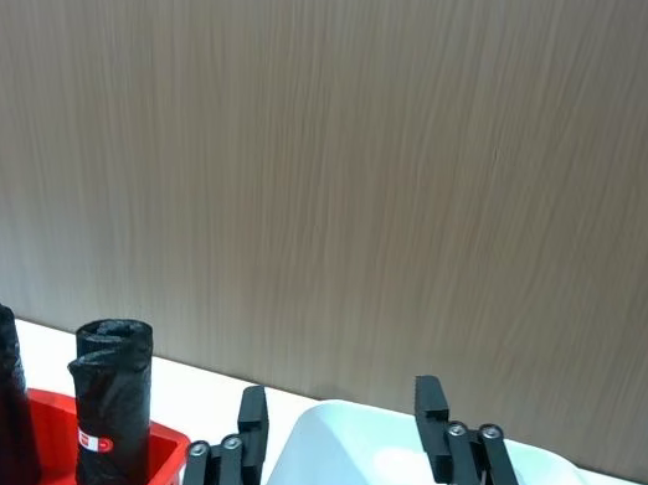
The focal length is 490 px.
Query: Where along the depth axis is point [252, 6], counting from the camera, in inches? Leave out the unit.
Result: 15.6
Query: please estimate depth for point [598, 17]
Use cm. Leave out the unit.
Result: 33.1
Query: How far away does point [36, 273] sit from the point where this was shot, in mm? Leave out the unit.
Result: 571
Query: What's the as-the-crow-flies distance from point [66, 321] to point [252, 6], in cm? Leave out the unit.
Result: 42.5
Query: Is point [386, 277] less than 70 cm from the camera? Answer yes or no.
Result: yes
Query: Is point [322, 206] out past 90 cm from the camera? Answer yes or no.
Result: no
